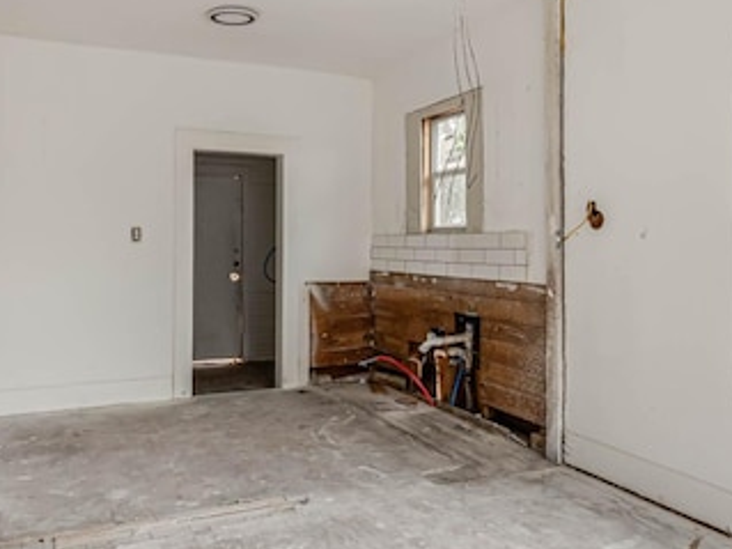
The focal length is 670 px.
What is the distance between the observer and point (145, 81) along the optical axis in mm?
5006

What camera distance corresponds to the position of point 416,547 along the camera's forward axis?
2776 mm

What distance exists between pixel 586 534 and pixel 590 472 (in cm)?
81

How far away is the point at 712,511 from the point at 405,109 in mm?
3577

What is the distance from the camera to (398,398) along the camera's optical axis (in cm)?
525

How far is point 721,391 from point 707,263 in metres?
0.55

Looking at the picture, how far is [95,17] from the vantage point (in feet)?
13.8

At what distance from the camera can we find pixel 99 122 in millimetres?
4863

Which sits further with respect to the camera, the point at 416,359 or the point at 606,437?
the point at 416,359

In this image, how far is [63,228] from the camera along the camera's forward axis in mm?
4784

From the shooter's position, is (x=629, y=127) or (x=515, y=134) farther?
(x=515, y=134)

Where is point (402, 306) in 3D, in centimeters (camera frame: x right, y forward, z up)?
(29, 553, -25)

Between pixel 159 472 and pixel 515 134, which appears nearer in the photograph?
pixel 159 472

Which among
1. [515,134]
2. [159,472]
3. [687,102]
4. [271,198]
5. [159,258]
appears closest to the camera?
[687,102]

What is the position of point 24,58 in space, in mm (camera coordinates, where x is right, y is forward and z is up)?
(-2432, 4589, 1535)

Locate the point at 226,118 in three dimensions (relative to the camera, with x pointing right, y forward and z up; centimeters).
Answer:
(-114, 533, 127)

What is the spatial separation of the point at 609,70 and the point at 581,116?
286 mm

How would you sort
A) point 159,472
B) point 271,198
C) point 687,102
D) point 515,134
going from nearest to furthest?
point 687,102, point 159,472, point 515,134, point 271,198

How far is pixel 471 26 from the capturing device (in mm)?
4564

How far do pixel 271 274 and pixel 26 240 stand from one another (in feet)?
8.87

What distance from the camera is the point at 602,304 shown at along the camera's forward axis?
361 cm

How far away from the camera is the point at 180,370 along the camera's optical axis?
5.19 metres

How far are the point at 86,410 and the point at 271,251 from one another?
268cm
